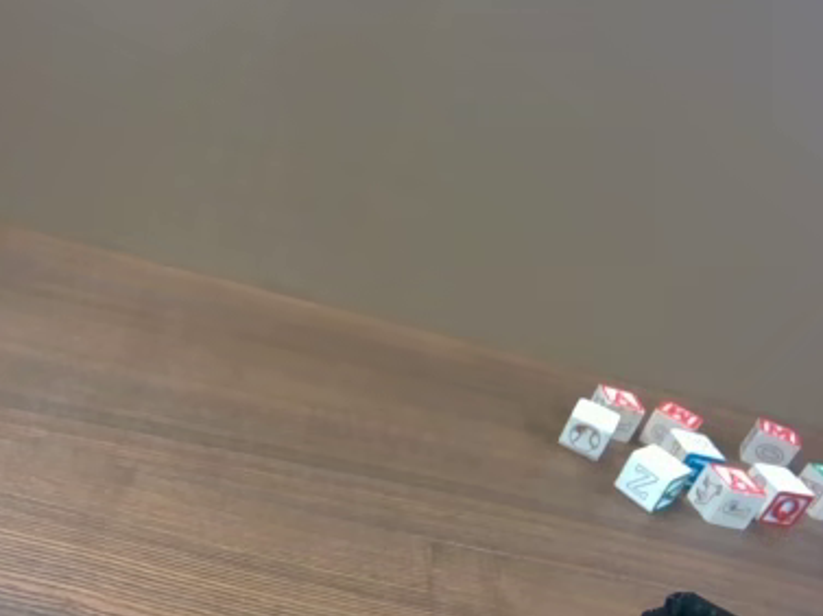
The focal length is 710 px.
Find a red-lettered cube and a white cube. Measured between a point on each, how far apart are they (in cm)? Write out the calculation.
Red-lettered cube: at (786, 492), depth: about 48.2 cm
White cube: at (651, 479), depth: about 46.4 cm
Difference across the image: about 10.3 cm
Depth difference = 48.2 - 46.4 = 1.8 cm
Total distance = sqrt(difference across the image^2 + depth difference^2) = sqrt(10.3^2 + 1.8^2) = 10.5 cm
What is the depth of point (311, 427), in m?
0.459
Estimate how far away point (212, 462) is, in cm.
40.3
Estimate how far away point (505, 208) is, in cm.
57.9
